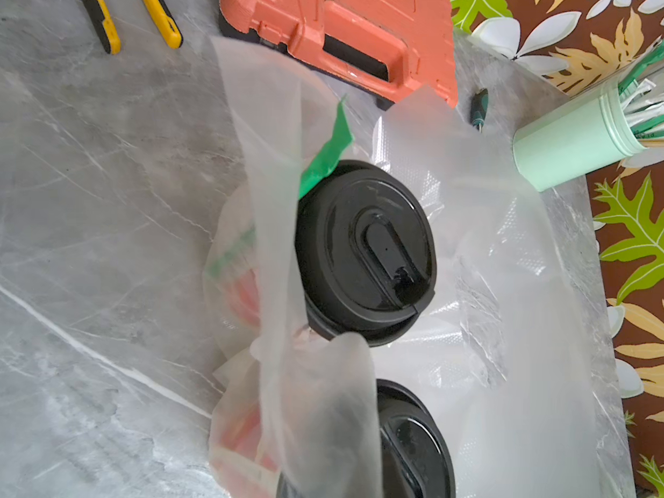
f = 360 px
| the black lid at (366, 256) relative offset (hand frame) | left: 0.1 inches, then up: 0.7 inches, then forward: 3.5 inches |
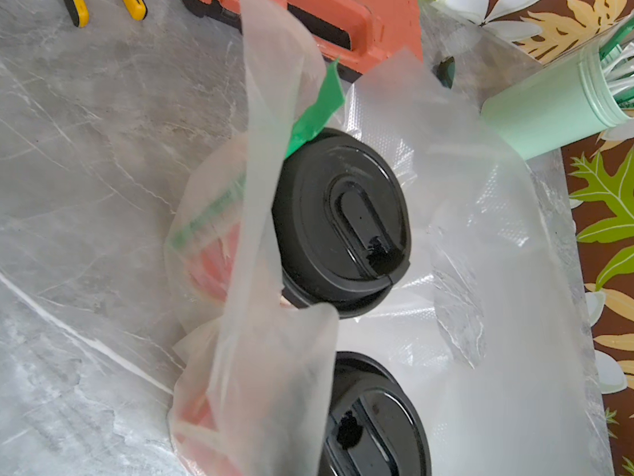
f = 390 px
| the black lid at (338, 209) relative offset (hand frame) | right: 0.7 inches, then up: 0.8 inches, then forward: 4.1 inches |
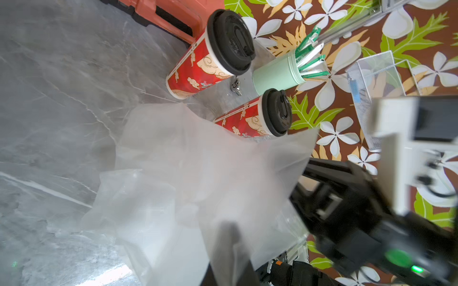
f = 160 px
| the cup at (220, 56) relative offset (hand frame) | left: 0.4 inches, then up: 3.4 inches, then forward: 7.3 inches |
